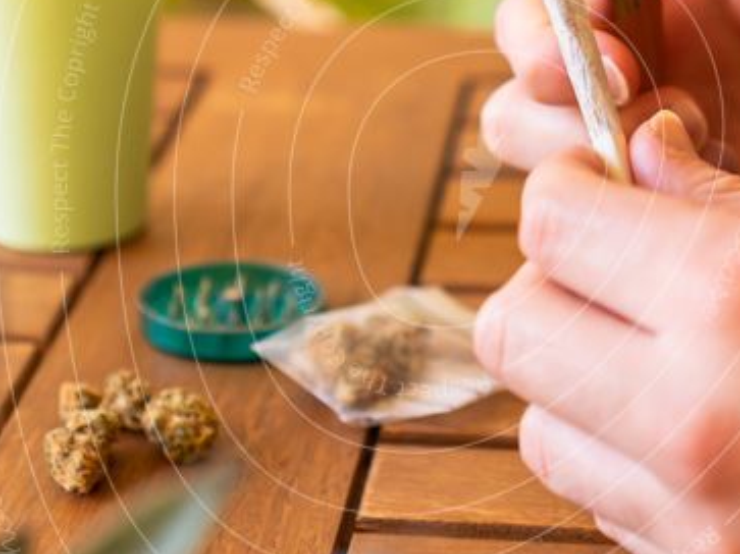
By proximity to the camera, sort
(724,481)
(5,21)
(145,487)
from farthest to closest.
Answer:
(5,21) > (145,487) > (724,481)

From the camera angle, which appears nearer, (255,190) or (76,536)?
(76,536)

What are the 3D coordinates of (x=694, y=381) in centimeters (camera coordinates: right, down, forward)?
(7, 2, 36)

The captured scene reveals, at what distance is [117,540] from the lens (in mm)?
397

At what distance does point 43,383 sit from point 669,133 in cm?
18

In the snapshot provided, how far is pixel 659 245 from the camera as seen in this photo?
37 centimetres

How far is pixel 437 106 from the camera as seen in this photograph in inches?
27.4

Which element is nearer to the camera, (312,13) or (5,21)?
(5,21)

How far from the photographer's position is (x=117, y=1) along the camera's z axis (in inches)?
21.7

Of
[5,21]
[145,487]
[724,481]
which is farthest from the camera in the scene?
[5,21]

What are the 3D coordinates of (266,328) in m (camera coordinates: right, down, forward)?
(-0.03, 0.01, 0.51)

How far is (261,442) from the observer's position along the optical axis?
458 mm

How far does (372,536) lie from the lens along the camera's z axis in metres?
0.42

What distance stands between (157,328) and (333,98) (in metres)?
0.22

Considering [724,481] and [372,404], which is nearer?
[724,481]

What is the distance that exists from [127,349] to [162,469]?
0.07 metres

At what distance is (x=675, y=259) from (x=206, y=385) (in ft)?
0.54

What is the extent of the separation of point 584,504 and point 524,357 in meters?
0.04

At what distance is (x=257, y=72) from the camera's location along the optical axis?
71cm

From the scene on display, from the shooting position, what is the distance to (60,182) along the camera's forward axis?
1.87ft

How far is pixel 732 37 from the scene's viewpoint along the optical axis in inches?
22.2

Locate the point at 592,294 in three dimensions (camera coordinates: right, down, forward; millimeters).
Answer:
(48, 4, 379)

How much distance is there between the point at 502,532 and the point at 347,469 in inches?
1.8
